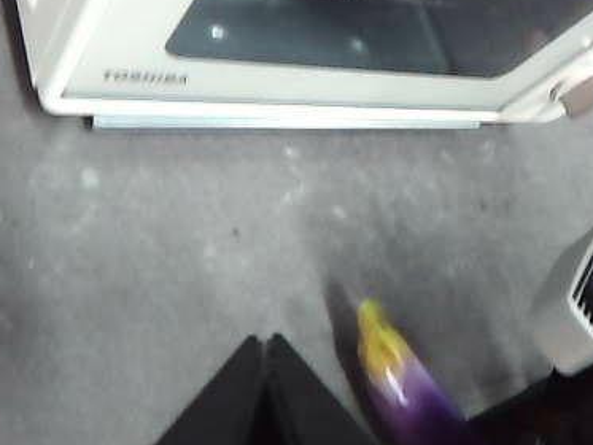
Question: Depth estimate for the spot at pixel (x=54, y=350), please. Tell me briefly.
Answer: I'd estimate 30.4 centimeters.

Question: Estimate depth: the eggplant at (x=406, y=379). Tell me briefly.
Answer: 33.9 centimeters from the camera.

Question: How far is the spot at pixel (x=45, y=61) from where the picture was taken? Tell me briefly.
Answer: 30.4 centimeters from the camera.

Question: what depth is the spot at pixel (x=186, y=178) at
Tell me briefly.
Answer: It's about 37.5 centimeters away.

